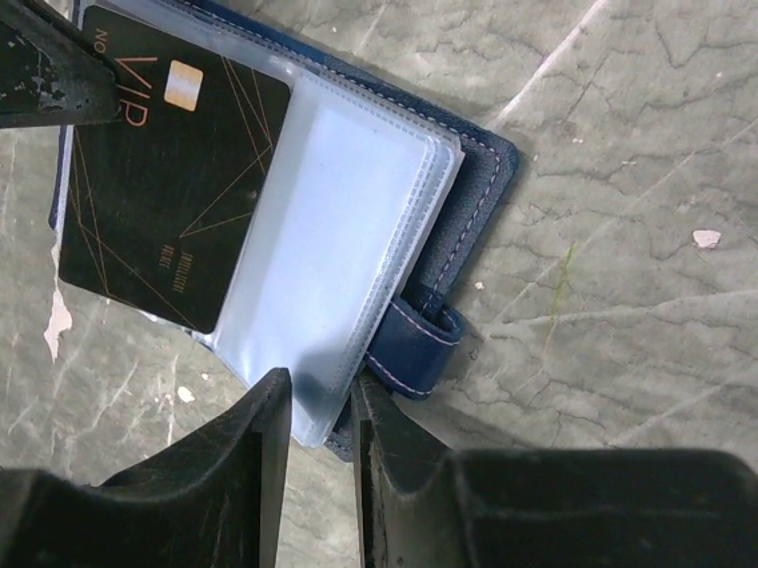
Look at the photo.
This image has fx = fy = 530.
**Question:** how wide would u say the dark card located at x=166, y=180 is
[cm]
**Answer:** Something like 6 cm.

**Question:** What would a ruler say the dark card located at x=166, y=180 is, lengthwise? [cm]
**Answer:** That's around 8 cm.

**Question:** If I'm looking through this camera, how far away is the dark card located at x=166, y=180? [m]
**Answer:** Somewhere near 0.15 m.

